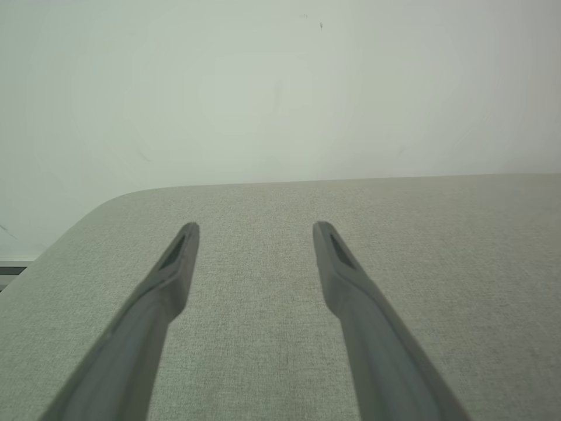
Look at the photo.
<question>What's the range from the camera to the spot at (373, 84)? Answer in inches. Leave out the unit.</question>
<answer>24.1</answer>
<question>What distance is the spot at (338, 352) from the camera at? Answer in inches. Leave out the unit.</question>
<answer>8.4</answer>
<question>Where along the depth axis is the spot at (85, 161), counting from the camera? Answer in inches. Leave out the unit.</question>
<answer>26.0</answer>
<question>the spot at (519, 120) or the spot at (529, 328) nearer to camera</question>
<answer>spot at (529, 328)</answer>
